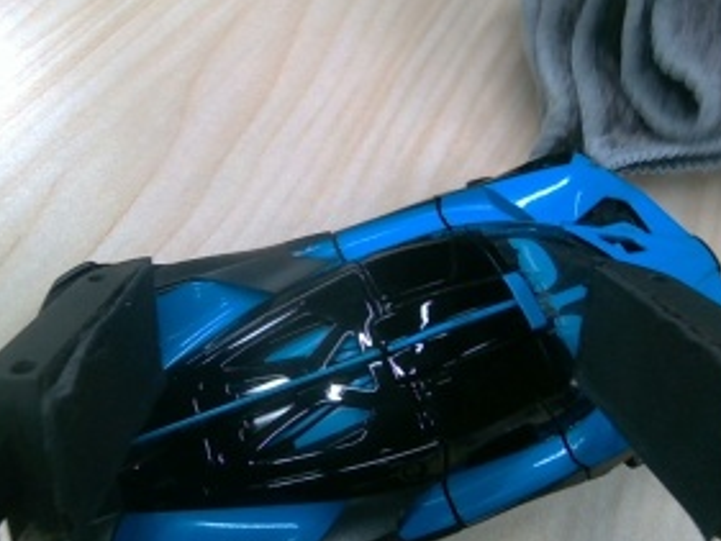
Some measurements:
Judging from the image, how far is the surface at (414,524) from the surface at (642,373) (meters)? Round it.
0.04 meters or so.
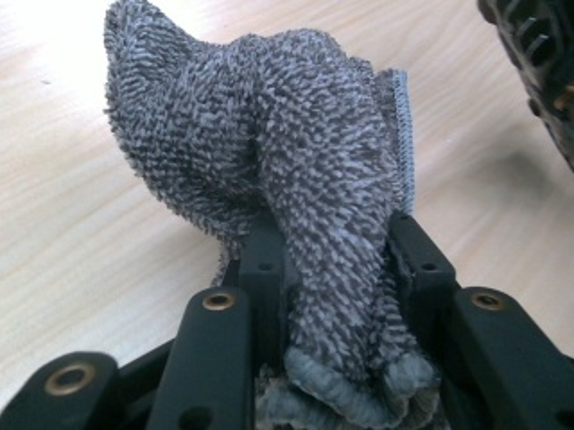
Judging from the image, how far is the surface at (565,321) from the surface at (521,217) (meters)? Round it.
0.06 meters or so.
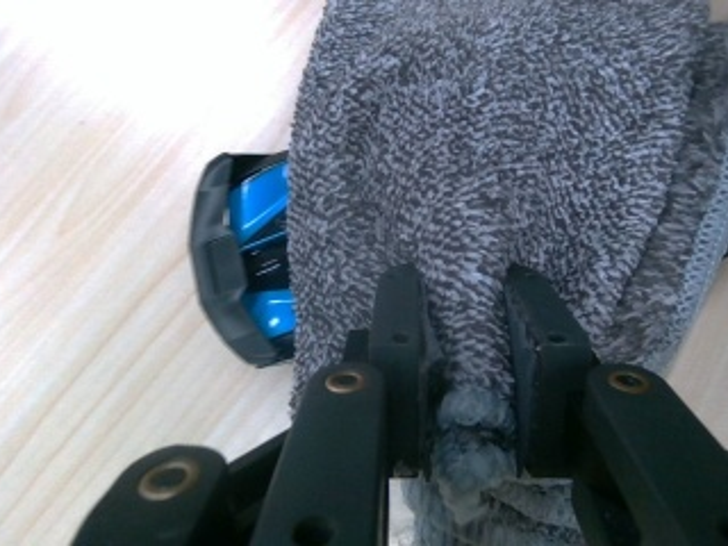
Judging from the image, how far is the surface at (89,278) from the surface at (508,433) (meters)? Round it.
0.17 meters or so.
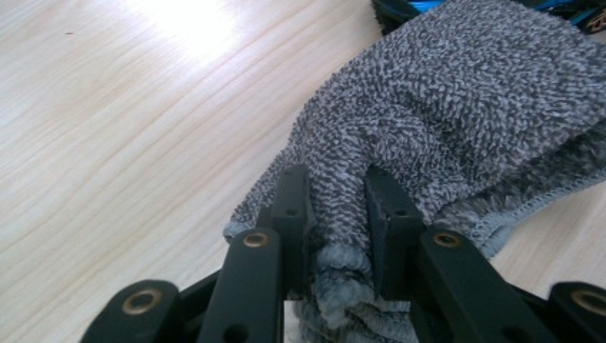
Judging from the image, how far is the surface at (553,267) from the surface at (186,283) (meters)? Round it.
0.15 meters or so.
